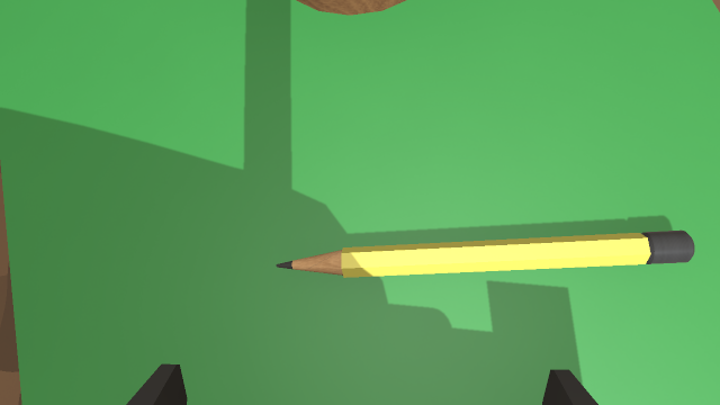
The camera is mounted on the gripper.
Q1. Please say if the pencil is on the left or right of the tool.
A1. right

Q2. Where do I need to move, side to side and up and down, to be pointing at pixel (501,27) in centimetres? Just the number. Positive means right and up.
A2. [+5, +9]

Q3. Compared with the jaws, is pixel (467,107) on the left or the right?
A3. right

